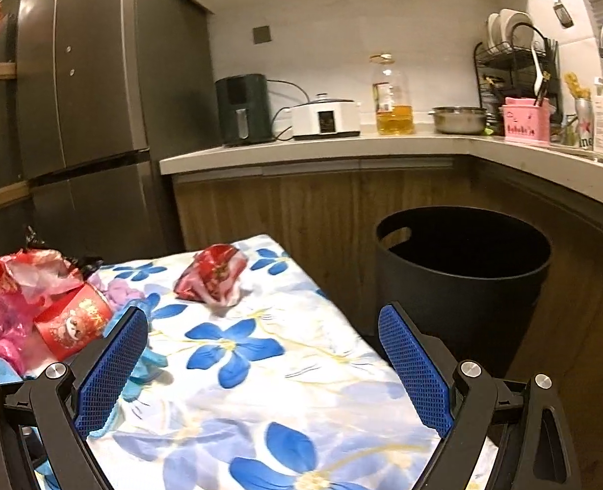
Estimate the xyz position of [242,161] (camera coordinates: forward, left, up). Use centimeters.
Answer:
(86.0, 17.5, 25.0)

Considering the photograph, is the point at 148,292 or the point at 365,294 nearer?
the point at 148,292

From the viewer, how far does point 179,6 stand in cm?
87.7

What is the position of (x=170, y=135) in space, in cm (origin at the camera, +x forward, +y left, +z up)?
(94.2, 46.4, 39.1)

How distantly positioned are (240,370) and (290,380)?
1.82 inches

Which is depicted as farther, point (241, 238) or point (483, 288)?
point (241, 238)

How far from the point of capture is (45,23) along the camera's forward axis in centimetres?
58.2

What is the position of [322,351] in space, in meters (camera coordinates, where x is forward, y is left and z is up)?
(0.276, -0.022, -0.103)

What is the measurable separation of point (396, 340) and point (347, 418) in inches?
5.15

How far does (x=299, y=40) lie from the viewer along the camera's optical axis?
3.842 feet

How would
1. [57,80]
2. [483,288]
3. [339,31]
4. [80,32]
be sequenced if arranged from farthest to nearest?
[339,31] > [57,80] > [80,32] > [483,288]

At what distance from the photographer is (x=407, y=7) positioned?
102.7cm

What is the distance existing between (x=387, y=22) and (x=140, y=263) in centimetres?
142.4

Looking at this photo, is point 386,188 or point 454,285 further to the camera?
point 386,188

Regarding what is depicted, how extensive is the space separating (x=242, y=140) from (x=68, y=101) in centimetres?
69.5

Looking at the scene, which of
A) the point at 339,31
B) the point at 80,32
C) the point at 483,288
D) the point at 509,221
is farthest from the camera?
the point at 339,31

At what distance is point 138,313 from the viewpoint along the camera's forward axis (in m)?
0.100

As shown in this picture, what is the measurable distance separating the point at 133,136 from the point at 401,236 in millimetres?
788

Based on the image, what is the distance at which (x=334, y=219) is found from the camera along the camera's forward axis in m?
0.906

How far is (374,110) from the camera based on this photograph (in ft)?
4.113

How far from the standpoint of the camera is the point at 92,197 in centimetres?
84.1

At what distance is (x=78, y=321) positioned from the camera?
23.1 cm

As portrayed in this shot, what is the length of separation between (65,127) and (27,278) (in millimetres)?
905
